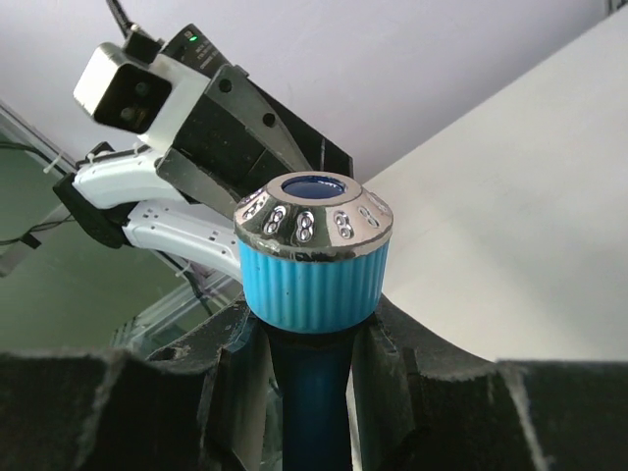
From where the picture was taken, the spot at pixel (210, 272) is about 87.4 centimetres away.
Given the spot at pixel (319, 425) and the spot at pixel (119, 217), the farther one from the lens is the spot at pixel (119, 217).
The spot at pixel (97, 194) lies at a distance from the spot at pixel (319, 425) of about 48.0 centimetres.
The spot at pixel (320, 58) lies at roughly 69.0 centimetres from the camera.
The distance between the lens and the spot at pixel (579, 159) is 51.2 centimetres.
